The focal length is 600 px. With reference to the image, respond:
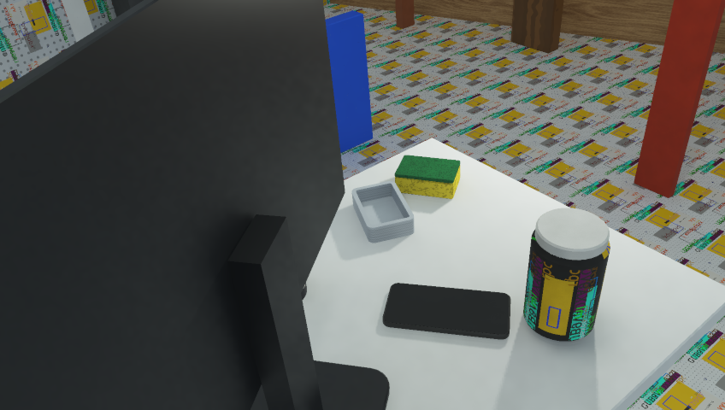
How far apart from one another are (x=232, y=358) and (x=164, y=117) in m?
0.197

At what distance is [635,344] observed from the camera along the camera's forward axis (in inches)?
26.98

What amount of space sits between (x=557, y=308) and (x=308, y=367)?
0.291m

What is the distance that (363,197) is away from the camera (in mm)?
944

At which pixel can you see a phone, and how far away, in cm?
[448,311], 73.8 cm

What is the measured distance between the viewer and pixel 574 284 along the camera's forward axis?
63.8cm

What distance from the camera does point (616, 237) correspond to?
2.746ft

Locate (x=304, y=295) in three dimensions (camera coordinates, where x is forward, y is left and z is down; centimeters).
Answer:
(78.9, 7.5, 11.9)

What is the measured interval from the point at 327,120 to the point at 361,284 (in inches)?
10.15

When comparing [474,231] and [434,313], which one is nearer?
[434,313]

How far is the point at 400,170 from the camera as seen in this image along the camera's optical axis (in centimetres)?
95.4

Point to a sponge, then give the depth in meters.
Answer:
[427, 176], 0.934 meters

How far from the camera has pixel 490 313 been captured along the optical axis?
730 millimetres

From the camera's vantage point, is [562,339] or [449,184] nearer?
[562,339]

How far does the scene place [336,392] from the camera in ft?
2.140

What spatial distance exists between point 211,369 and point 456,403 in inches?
12.55

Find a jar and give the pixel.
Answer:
(566, 273)

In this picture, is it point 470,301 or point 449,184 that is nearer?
point 470,301

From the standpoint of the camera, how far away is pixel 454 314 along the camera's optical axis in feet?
2.405

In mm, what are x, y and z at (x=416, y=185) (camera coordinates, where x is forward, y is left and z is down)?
(946, -85, -30)

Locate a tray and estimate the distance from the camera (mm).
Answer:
(383, 210), 926 mm
